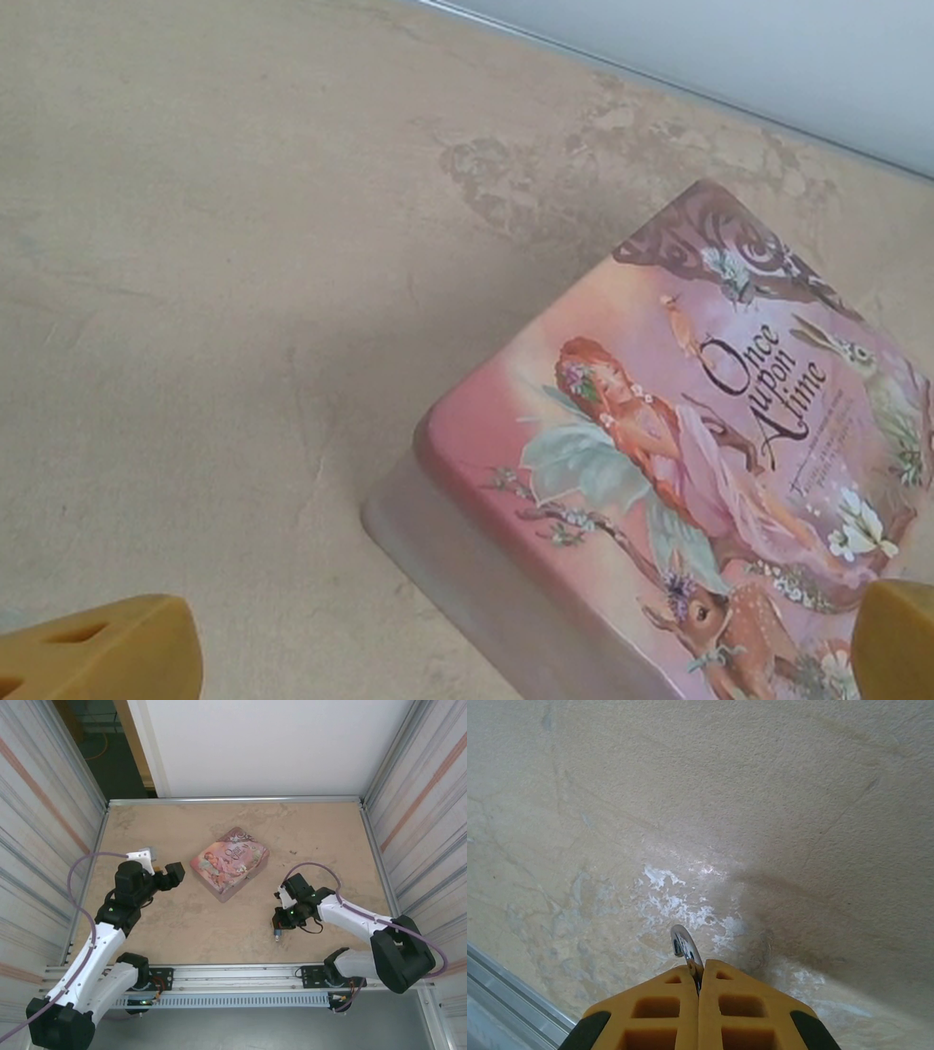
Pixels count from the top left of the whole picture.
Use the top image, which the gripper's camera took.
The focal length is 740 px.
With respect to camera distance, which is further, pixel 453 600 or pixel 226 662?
pixel 453 600

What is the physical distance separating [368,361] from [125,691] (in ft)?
0.874

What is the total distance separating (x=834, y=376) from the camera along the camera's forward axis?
1.119 feet

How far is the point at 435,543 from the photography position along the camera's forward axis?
10.59 inches

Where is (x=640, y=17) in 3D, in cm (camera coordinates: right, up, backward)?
(15.2, 29.1, -63.7)

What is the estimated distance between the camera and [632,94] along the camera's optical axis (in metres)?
0.570

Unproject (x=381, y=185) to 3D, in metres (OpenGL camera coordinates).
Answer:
(-0.046, 0.090, -0.409)

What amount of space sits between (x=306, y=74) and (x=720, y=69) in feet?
1.426

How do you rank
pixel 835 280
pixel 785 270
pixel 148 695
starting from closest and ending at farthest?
pixel 148 695, pixel 785 270, pixel 835 280

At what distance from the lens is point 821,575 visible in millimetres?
273

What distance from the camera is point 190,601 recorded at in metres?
0.265

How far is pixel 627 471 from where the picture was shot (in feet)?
0.855

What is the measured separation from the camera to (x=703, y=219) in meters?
0.365

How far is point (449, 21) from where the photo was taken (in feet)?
1.704

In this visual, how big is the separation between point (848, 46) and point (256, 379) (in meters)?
0.646

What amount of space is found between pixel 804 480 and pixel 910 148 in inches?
26.79

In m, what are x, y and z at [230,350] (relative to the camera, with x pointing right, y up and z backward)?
(-0.100, 0.000, -0.322)

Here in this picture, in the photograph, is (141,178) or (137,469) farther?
(141,178)

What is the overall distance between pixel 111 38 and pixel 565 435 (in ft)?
1.033

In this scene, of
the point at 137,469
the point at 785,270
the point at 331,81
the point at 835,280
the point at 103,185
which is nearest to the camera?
the point at 137,469

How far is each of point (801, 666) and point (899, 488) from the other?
11.5cm

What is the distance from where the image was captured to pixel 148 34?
1.309 feet

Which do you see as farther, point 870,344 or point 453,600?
point 870,344
